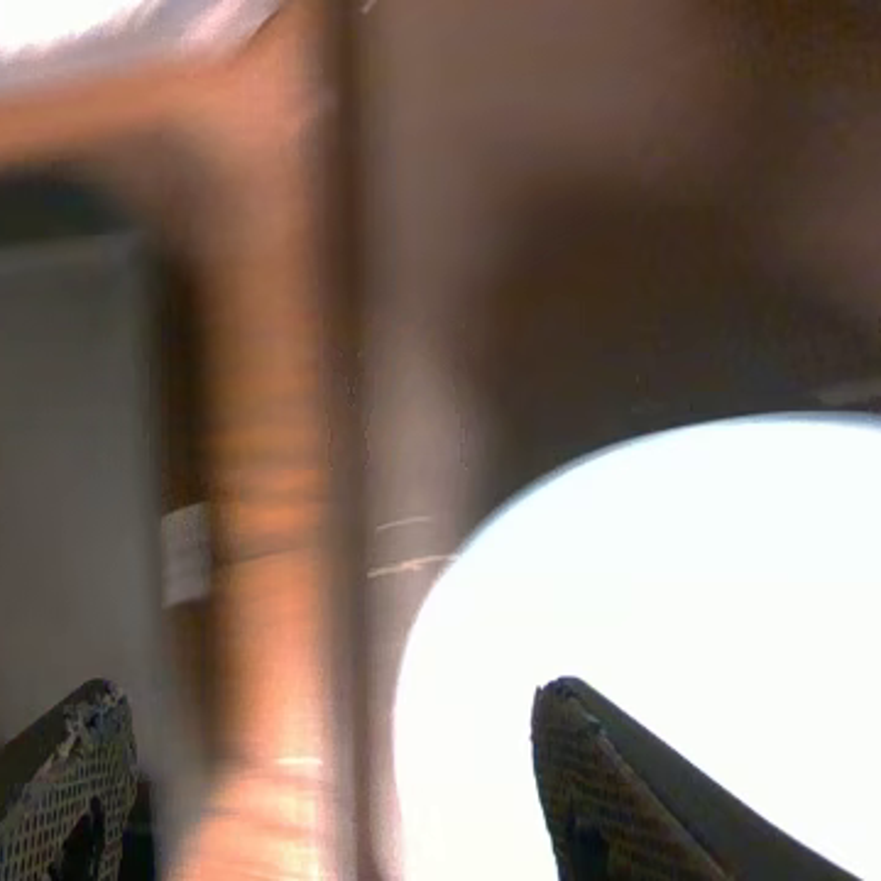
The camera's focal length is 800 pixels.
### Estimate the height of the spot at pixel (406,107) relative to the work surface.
~0.0 cm

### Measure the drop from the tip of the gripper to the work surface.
~10.1 cm

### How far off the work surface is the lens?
~18.9 cm

